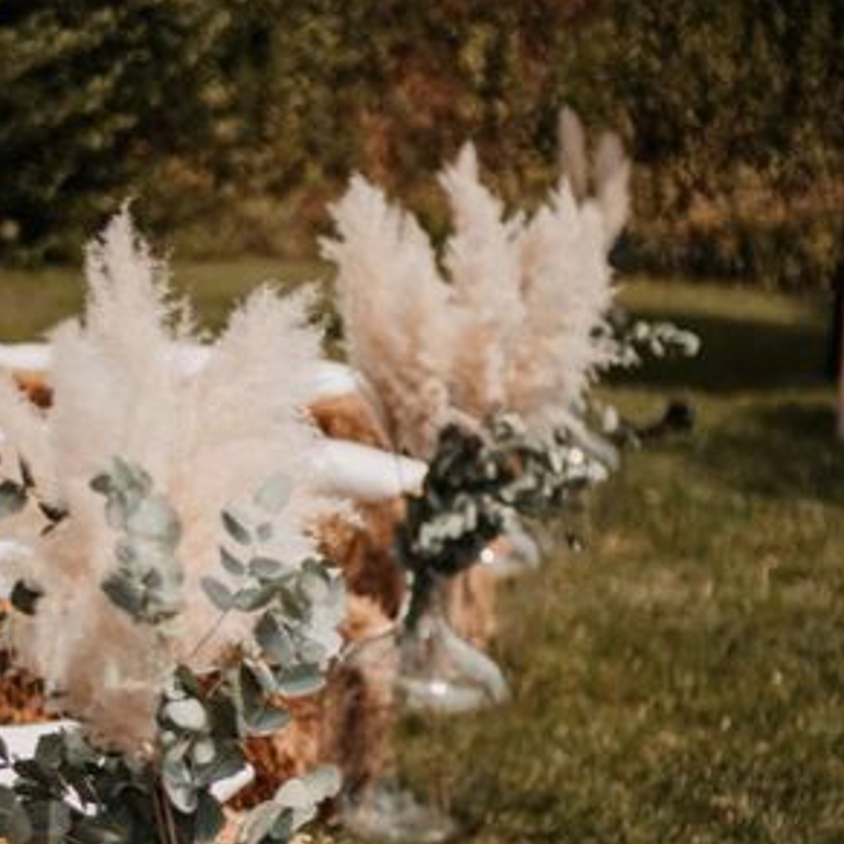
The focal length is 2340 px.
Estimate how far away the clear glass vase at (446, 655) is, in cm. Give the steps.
Endpoints: (444, 588), (444, 716)
True span ≈ 22.2 cm
Apparent span = 716 - 588 = 128 px
Distance from the camera = focal length * true span / apparent span = 2340 * 22.2 / 128 = 405.8 cm
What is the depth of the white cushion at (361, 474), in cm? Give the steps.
Endpoints: (312, 462), (422, 481)
True span ≈ 21.8 cm
Apparent span = sqrt((422 - 312)^2 + (481 - 462)^2) = 112 px
Distance from the camera = focal length * true span / apparent span = 2340 * 21.8 / 112 = 455.5 cm
